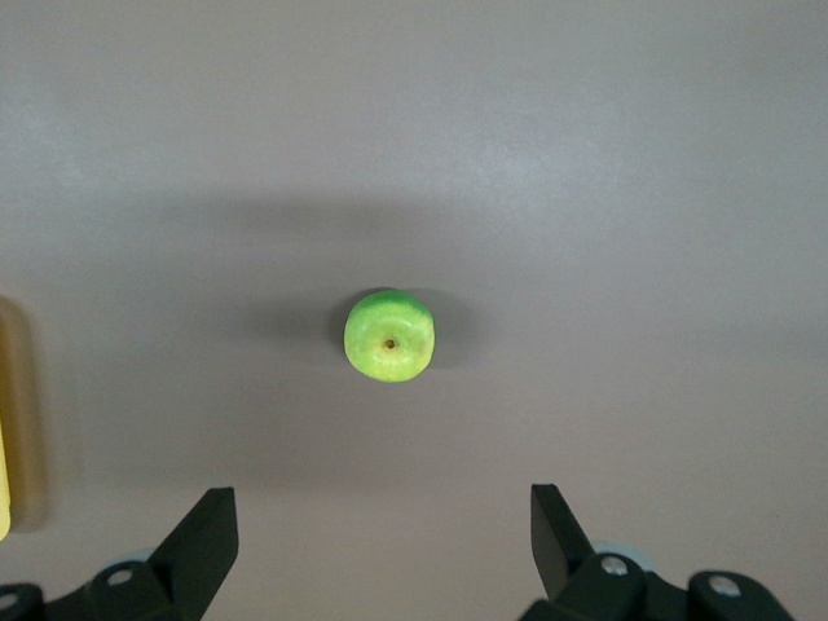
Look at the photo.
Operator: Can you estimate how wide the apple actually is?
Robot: It's about 0.076 m across.
